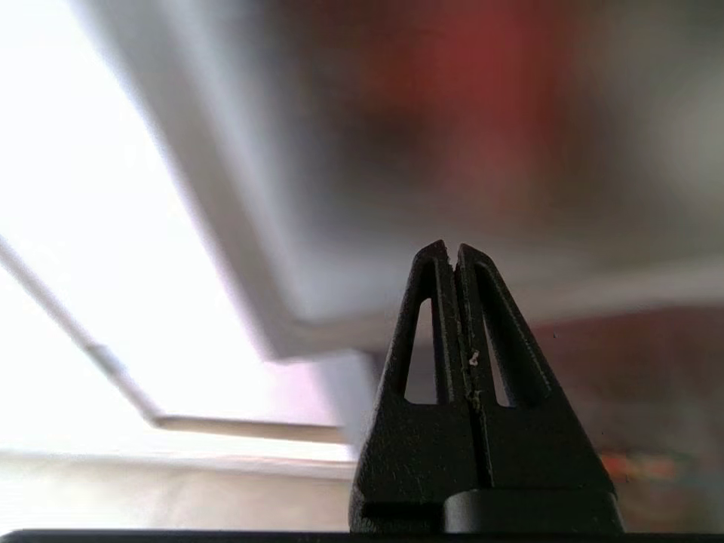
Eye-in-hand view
what's the real distance point (709, 102) to point (113, 464)
=> 1.64 meters.
How far back from the lens is point (221, 434)?
=> 1.27 meters.
How much farther off is point (343, 484) than point (683, 404)?
=> 0.76 meters.
i need the depth for point (76, 478)
=> 1.47 meters.
Need to know if point (721, 127) is further from the camera than point (113, 464).
=> No.
What is the depth value of point (709, 102)?
=> 0.33 meters.
how far is point (721, 127) from point (221, 434) in real life
=> 1.23 meters.
